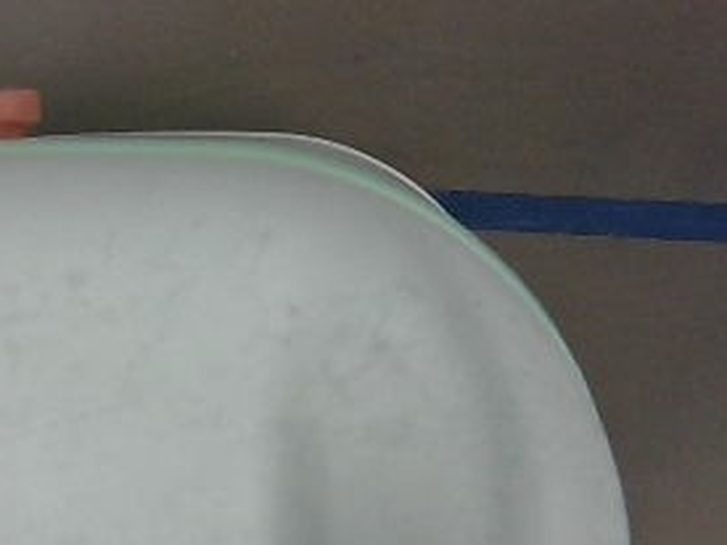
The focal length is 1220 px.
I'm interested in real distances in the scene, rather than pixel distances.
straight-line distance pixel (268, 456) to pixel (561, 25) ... 204 millimeters.
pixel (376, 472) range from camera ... 145 millimeters.
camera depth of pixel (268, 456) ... 144 millimeters.
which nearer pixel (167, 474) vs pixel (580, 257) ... Pixel (167, 474).
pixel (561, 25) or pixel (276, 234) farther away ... Pixel (561, 25).
